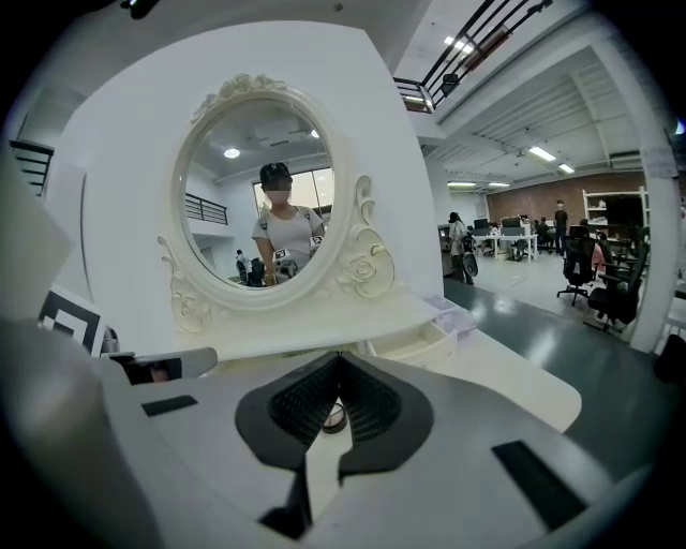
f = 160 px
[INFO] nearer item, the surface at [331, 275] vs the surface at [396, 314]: surface at [396, 314]
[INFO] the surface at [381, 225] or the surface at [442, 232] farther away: surface at [442, 232]
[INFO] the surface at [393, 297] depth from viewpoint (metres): 0.41
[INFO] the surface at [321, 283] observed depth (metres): 0.39
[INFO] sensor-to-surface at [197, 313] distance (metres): 0.36
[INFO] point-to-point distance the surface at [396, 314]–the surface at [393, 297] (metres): 0.09
